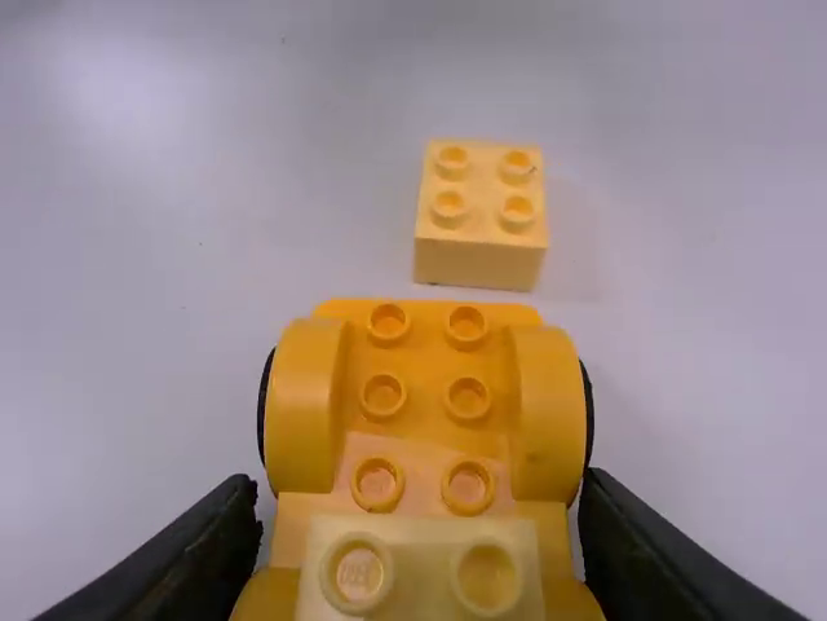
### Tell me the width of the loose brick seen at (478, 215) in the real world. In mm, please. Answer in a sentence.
A grasp on the loose brick seen at (478, 215) requires a jaw opening of about 32 millimeters.

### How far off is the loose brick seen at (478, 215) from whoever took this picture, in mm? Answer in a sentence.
The depth at the loose brick seen at (478, 215) is 125 millimeters.

